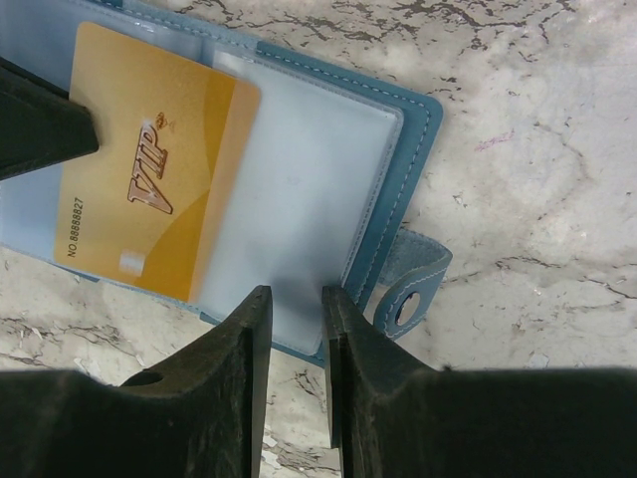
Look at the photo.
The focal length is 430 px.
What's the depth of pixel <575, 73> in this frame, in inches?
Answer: Approximately 4.4 in
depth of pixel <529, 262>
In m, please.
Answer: Approximately 0.134 m
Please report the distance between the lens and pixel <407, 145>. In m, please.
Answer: Approximately 0.127 m
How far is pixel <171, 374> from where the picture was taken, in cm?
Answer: Approximately 7.4 cm
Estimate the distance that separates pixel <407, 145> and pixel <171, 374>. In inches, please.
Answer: Approximately 3.5 in
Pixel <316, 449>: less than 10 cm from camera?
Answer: No
